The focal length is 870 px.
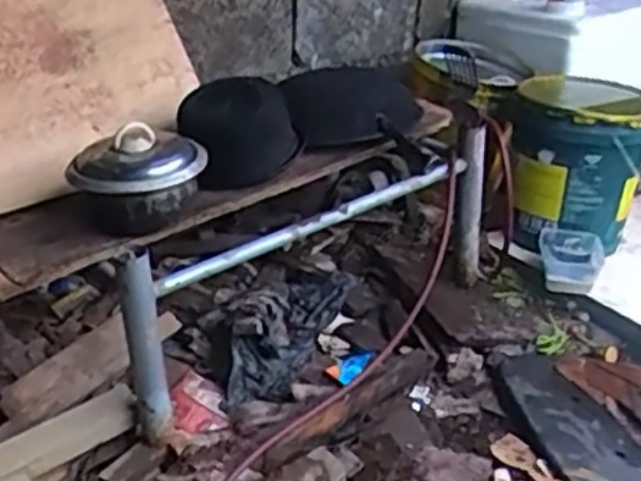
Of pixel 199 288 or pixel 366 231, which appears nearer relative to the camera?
pixel 199 288

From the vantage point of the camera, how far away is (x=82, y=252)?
4.409 feet

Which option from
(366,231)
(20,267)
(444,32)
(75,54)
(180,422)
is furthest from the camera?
(444,32)

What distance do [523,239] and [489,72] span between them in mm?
489

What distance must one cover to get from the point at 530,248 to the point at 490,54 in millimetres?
566

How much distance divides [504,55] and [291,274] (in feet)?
2.769

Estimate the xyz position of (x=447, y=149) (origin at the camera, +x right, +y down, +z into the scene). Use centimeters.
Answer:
(24.8, -17.9, 171.2)

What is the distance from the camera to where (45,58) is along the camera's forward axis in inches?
63.78

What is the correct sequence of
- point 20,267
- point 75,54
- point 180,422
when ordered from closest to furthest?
point 20,267, point 180,422, point 75,54

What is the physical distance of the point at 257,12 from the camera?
198.7cm

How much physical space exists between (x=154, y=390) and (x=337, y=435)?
0.322 meters

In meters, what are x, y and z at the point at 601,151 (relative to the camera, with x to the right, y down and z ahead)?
(0.570, -0.179, 1.778)

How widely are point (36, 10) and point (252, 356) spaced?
767mm

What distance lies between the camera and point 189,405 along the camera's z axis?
1517mm

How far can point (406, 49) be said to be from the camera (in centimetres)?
226.5

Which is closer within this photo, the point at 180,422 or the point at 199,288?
the point at 180,422

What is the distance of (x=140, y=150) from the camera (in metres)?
1.373

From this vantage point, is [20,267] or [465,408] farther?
[465,408]

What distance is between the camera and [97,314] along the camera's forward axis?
5.330ft

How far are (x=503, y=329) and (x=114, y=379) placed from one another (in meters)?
0.756

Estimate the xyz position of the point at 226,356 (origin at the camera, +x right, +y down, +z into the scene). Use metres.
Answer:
(-0.176, 0.218, 1.621)

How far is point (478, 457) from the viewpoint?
1.426m

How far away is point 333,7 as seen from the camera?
7.130 feet
